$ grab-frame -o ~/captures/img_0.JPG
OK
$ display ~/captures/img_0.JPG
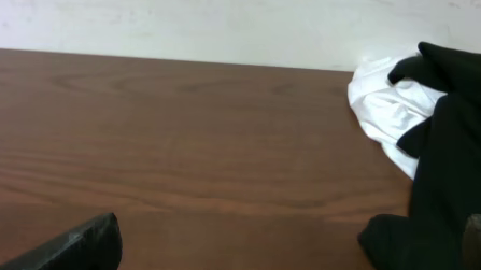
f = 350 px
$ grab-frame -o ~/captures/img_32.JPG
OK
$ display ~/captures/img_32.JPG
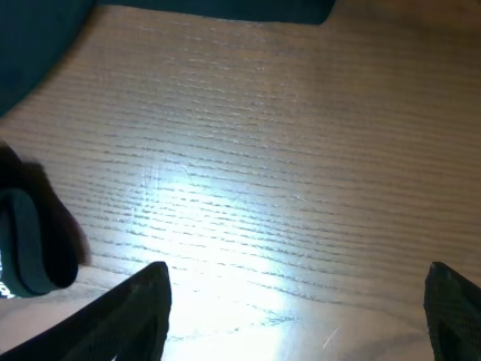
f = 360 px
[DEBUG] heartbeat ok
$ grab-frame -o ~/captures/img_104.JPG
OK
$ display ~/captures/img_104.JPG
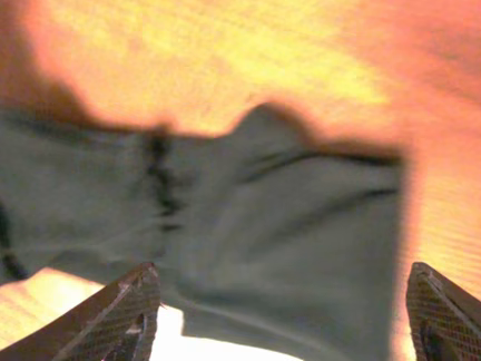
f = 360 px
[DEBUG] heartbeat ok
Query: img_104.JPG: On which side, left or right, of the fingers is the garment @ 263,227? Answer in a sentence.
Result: Relative to the gripper, the garment @ 263,227 is on the left.
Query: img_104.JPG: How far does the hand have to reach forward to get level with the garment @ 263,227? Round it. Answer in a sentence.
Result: Along the gripper's pointing direction, the garment @ 263,227 lies ahead of the fingertips by 7in.
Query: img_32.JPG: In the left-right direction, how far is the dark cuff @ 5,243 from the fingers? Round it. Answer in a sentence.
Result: I need to move sideways to line up with the dark cuff @ 5,243, and the move is 6in to the left.
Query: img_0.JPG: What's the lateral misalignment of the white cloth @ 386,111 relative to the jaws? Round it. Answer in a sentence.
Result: Centering the tool tip on the white cloth @ 386,111 calls for a sideways translation of 5in to the right.
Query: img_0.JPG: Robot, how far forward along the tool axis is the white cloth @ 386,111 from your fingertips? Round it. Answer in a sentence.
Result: The axial distance from the jaws to the white cloth @ 386,111 is 14in.
